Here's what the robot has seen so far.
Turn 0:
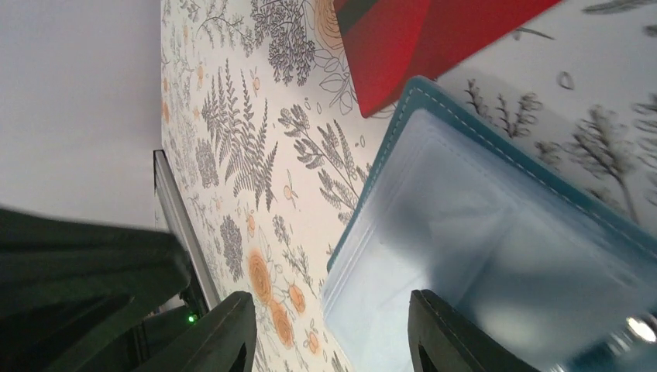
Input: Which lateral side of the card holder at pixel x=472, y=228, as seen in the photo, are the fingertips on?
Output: left
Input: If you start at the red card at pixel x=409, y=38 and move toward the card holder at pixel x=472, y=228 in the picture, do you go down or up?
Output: down
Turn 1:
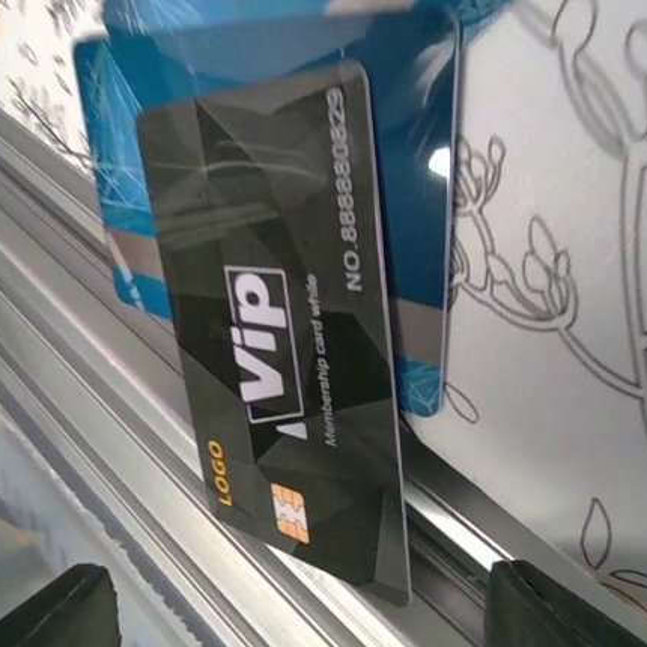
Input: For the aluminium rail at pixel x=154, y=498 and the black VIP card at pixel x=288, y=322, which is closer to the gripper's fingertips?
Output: black VIP card
